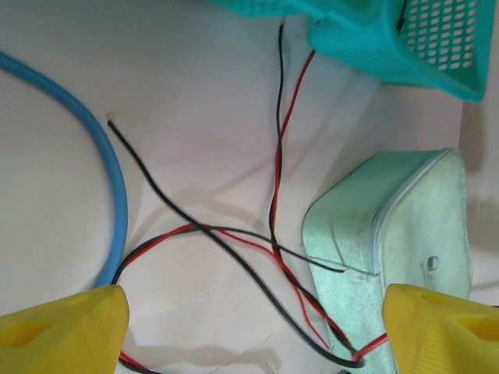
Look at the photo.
Question: If the hand keeps moving straight where it points, how far until the fingertips are level with the mint-green pouch?
Answer: 166 millimeters

Question: I need to line up with the mint-green pouch. How far sideways?
Answer: Right: 123 millimeters

